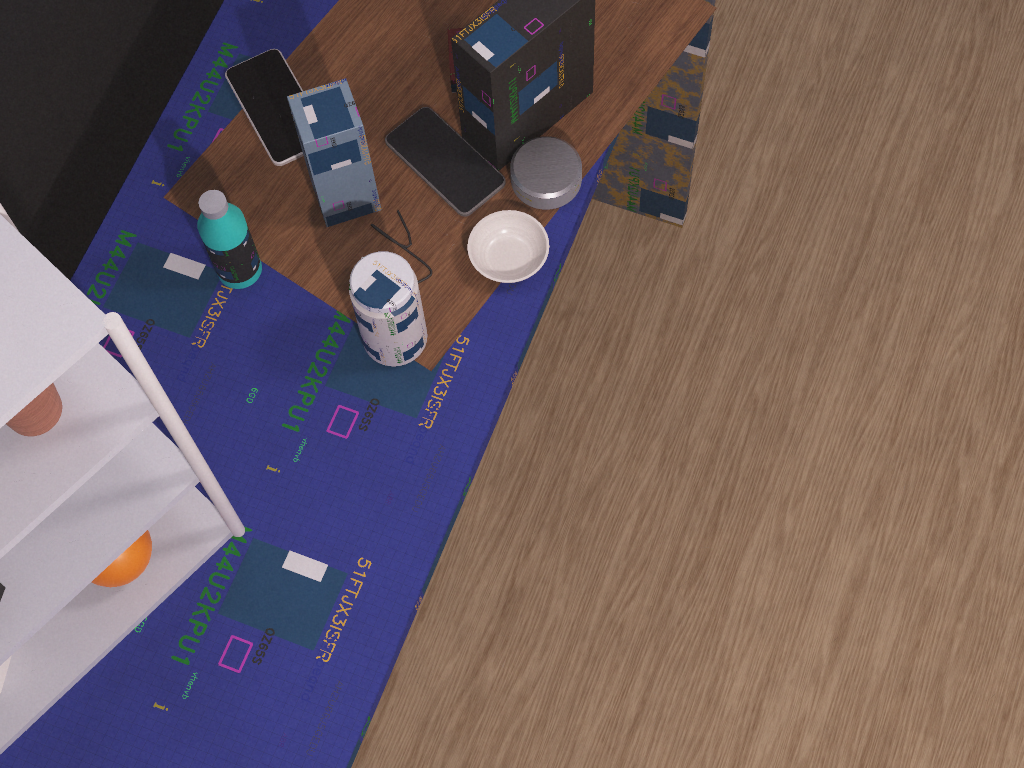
Input: Quick check: how far is point (584,67) from the jar near (388,308)? Report lengths in feet.
Output: 1.4 ft
Input: Camera distance of the phone near (268,102)? Report lengths in feet.
Output: 6.6 ft
Input: Could you estimate how far point (788,499) is from the camera? Report lengths in feet.
Output: 9.1 ft
Input: Please verify whether the lens is less than 3 ft from the box near (522,71).
Output: no
Input: Where along the depth axis is point (584,67), counting from the camera? Report lengths in feet.
Output: 6.3 ft
